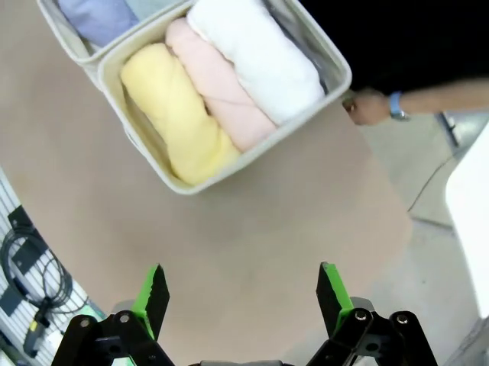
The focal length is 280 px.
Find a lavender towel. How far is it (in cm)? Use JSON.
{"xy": [101, 20], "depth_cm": 33.7}
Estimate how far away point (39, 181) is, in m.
0.415
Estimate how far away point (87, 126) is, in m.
0.420
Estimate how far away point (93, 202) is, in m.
0.433
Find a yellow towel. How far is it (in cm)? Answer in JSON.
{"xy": [157, 81], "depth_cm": 35.7}
